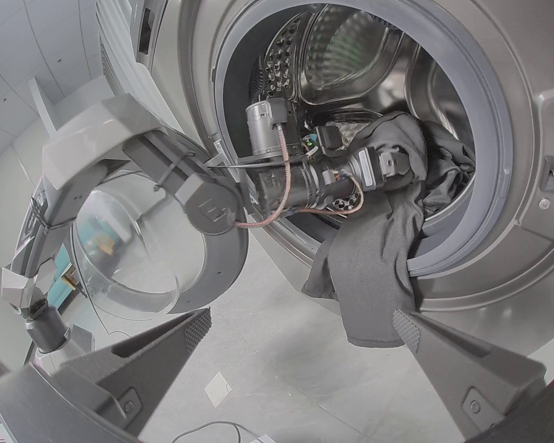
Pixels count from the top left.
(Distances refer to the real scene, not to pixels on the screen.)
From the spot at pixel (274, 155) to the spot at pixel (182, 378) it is 83 cm.
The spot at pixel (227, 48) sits 14 cm from the camera.
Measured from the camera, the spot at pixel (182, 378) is 58 cm away.
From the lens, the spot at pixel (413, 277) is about 20 cm away.
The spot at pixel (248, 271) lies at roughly 89 cm from the camera.
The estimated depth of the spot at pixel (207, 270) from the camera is 39 cm.
